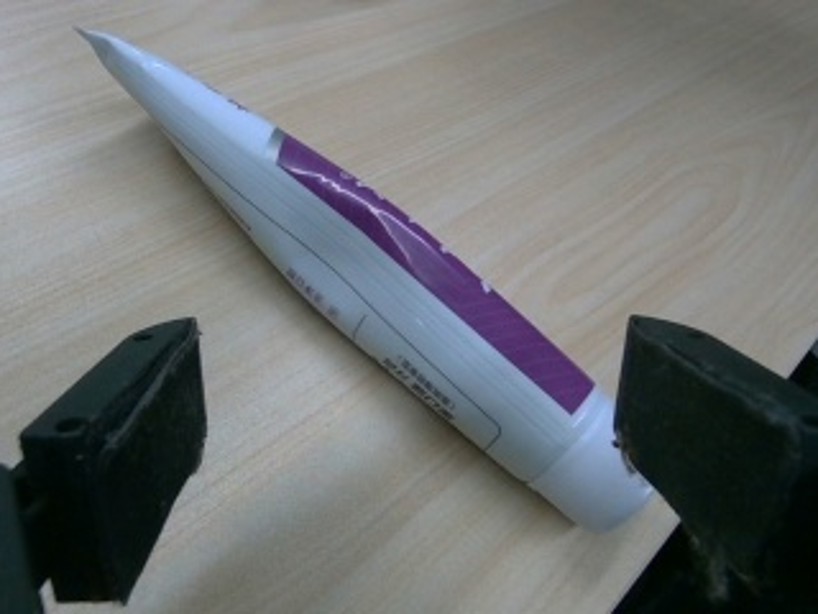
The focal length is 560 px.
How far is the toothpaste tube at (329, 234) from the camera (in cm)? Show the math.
Real size ≈ 19.2 cm
Opposite edges: (98, 34), (639, 503)
Apparent size = √((639 - 98)² + (503 - 34)²) = 716 px
Distance = focal length × real size / apparent size = 560 × 19.2 / 716 = 15.0 cm
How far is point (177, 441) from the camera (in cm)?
8.5
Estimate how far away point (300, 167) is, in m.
0.146
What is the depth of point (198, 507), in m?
0.127
